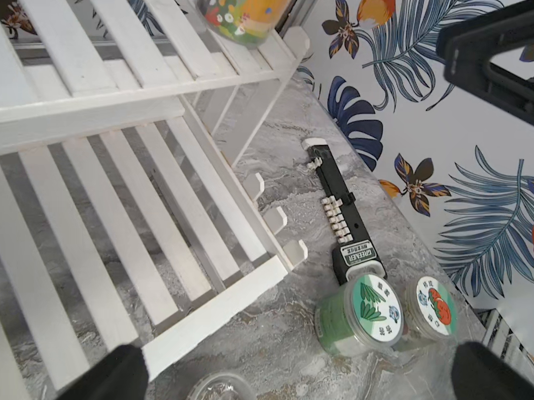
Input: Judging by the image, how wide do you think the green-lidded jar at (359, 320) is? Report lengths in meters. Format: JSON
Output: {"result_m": 0.112}
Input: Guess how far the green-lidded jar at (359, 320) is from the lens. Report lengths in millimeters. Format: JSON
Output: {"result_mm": 397}
